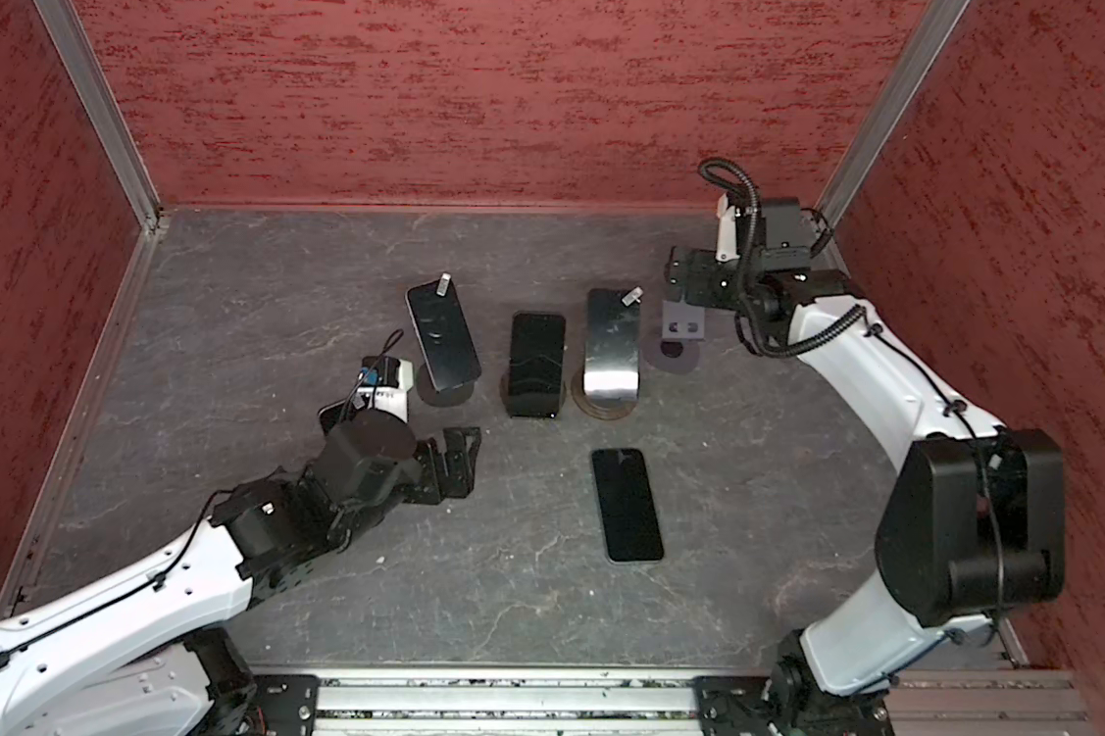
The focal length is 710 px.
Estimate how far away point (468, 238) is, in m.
1.198
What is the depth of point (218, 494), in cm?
56.7
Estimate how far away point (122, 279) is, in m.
1.202
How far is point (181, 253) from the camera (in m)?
1.181
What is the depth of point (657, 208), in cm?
127.1
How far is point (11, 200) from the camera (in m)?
0.887
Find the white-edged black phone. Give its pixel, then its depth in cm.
(633, 533), 87.3 cm
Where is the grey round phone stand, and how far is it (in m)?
(427, 389), 0.953 m
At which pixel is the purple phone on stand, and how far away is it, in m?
(441, 324), 0.962 m
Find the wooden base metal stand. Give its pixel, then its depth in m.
(608, 405), 0.986 m
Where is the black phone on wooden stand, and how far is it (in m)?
(536, 353), 0.944 m
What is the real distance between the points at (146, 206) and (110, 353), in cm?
28.0
